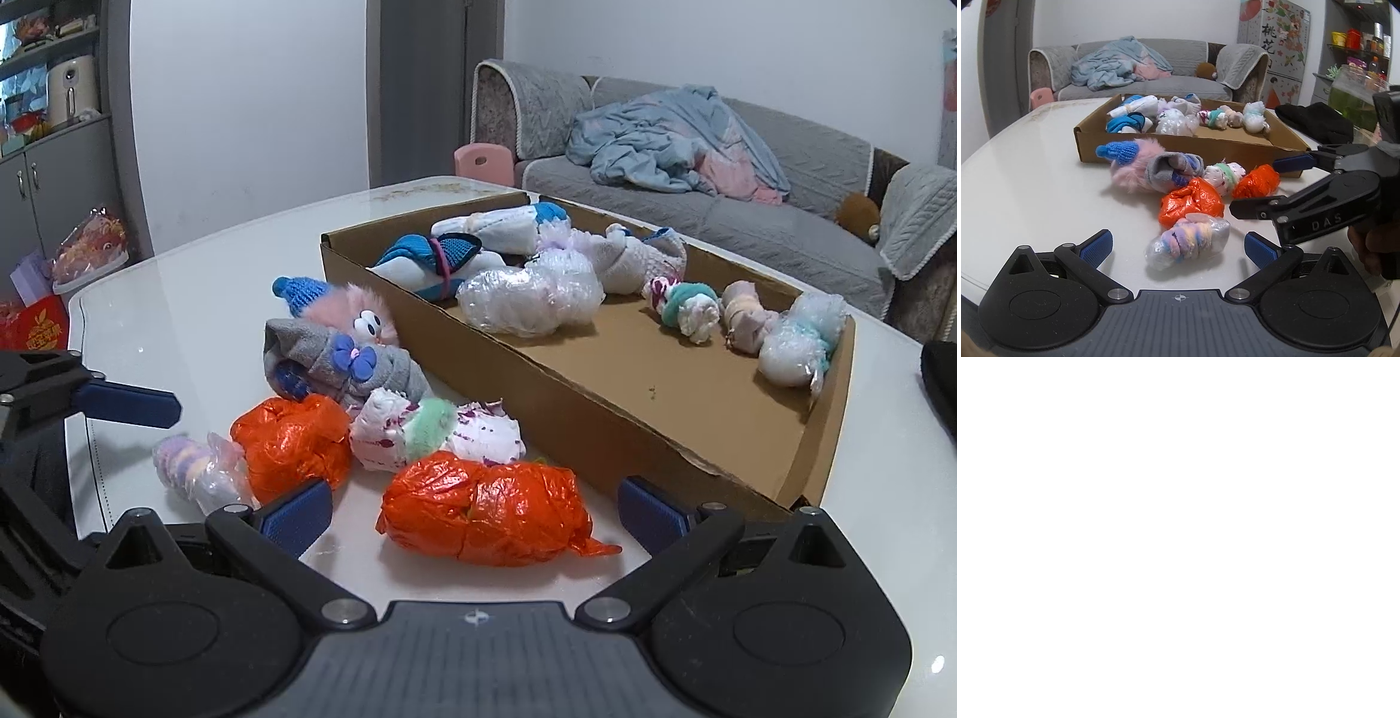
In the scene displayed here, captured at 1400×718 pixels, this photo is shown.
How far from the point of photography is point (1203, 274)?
0.15 m

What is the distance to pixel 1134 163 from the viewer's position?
0.19m

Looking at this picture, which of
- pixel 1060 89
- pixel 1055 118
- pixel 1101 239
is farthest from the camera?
pixel 1060 89

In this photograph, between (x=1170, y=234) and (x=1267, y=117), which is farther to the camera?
(x=1267, y=117)

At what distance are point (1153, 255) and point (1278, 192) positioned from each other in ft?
0.60

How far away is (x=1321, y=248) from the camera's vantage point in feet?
0.55

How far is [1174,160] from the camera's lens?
0.17 meters

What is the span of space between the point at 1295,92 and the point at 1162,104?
168.3cm

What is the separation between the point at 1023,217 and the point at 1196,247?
184mm

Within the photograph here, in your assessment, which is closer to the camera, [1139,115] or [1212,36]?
[1139,115]

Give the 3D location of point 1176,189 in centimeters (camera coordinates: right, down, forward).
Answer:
(-0.2, 0.3, 17.9)

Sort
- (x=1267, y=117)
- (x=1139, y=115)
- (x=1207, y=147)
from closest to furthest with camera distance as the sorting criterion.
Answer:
(x=1207, y=147) → (x=1139, y=115) → (x=1267, y=117)

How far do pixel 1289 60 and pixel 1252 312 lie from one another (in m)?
1.86

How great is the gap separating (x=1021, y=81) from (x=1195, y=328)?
2315 millimetres

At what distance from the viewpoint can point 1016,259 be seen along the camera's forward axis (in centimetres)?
6.7

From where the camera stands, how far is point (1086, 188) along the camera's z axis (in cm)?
22.1

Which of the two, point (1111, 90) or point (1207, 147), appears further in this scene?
point (1111, 90)

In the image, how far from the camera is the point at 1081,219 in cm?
18.2

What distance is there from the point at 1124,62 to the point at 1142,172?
1.38m

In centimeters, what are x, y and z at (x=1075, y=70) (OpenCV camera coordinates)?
(-78.3, -87.5, 121.6)

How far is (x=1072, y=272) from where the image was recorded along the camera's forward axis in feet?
0.23

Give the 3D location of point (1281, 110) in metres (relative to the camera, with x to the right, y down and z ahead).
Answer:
(0.291, -0.217, 0.509)

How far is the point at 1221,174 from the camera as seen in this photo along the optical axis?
20.1 centimetres
